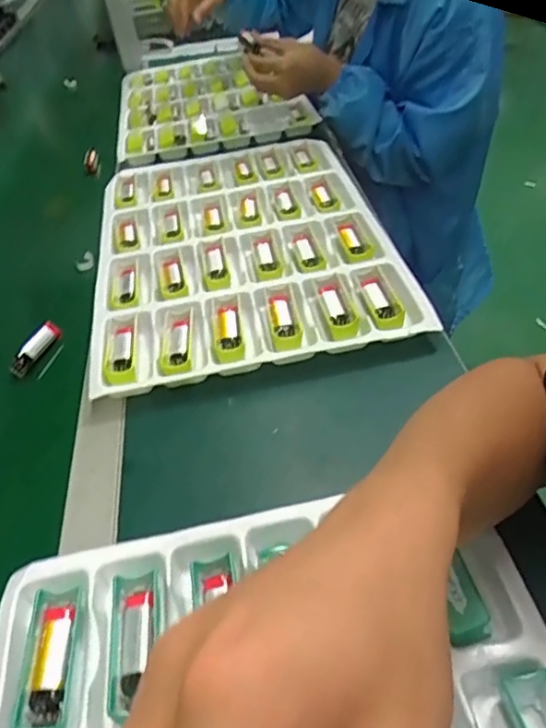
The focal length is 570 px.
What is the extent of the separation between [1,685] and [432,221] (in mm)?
928

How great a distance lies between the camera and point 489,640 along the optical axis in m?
0.326

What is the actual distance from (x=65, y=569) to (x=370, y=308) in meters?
0.333

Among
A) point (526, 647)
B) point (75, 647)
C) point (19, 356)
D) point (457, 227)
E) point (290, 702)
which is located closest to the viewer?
point (290, 702)

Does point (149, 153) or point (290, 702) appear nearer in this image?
point (290, 702)

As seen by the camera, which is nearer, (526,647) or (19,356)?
(526,647)

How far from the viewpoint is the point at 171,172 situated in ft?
2.520

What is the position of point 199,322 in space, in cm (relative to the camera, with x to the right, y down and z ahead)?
(-7.0, -3.9, 54.7)

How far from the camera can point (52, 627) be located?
34.8 centimetres

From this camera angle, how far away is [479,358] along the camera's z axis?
1.506 m

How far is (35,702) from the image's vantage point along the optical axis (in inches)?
12.63

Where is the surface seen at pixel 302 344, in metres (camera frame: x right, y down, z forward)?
(0.026, -0.018, 0.513)

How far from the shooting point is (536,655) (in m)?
0.303

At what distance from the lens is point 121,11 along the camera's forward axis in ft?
3.369

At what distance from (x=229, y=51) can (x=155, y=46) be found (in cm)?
23.3

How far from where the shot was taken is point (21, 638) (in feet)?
1.127

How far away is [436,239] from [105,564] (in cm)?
88.2

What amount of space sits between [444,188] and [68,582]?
82.6cm

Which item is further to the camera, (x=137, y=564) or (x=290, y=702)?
(x=137, y=564)

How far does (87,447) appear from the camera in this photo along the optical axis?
1.526 feet

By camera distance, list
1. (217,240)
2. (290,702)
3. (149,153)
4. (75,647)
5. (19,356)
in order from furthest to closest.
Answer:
(149,153), (217,240), (19,356), (75,647), (290,702)

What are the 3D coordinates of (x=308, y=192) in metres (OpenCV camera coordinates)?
(0.043, -0.210, 0.700)

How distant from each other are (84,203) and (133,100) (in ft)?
0.639
